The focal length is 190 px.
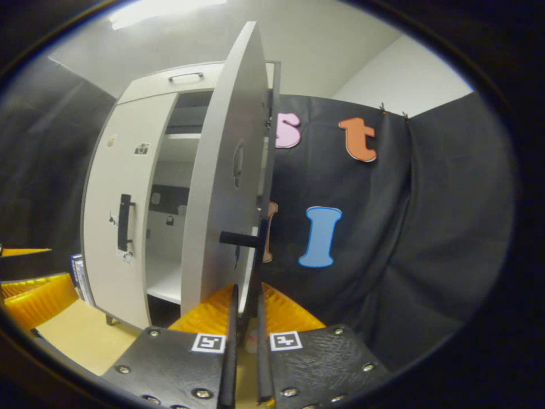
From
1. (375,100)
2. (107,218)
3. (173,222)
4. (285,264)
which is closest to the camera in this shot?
(107,218)

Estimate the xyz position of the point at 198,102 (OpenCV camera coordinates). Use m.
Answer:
(-0.203, -0.345, 0.424)

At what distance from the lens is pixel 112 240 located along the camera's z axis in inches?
12.49

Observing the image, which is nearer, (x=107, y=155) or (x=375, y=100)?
(x=107, y=155)

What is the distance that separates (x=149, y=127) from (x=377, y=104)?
1.540 meters

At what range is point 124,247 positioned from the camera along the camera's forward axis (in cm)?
29.1

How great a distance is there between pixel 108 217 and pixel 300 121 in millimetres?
896

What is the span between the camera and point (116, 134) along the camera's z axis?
331 millimetres

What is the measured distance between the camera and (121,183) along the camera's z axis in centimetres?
32.6

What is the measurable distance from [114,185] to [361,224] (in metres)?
0.933

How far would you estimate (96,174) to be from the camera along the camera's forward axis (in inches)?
12.51

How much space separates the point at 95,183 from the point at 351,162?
38.84 inches

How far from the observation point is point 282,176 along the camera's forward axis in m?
0.799

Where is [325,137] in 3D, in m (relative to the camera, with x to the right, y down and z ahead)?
(0.262, -0.362, 0.796)

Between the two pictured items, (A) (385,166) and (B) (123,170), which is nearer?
(B) (123,170)

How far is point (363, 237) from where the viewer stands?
0.764m

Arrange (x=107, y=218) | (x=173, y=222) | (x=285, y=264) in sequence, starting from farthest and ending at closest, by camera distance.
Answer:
(x=285, y=264) → (x=173, y=222) → (x=107, y=218)

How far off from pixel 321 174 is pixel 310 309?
0.749 m

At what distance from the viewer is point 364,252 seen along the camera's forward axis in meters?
0.761

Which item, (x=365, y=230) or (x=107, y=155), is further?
(x=365, y=230)

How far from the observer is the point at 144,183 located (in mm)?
331

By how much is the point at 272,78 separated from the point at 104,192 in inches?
21.98

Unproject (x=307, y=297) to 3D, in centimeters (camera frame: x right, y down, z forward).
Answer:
(19.2, 51.4, 77.6)
